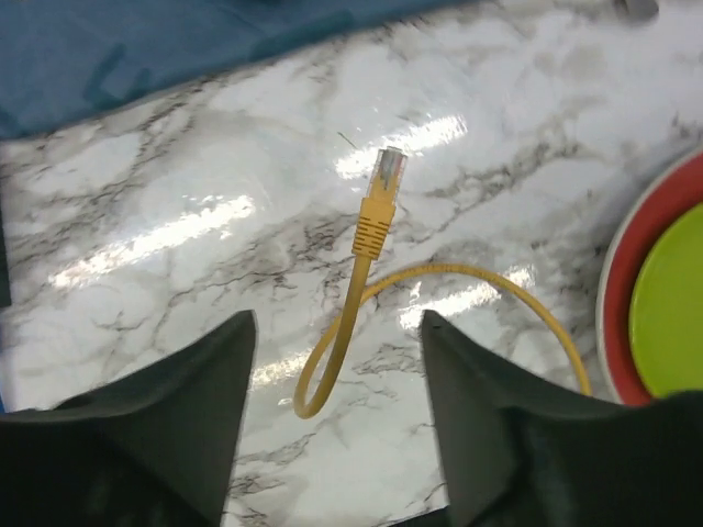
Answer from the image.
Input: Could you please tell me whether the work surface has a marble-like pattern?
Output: Yes, the surface is white with grey marble-like veins.
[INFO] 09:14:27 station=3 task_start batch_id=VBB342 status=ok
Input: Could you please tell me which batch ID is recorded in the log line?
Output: The batch ID recorded is VBB342.
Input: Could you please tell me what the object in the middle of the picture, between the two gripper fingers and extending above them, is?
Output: A yellow Ethernet cable
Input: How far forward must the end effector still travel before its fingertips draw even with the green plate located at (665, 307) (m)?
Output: 0.065 m
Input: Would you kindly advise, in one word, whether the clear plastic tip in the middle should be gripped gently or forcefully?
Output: Gently
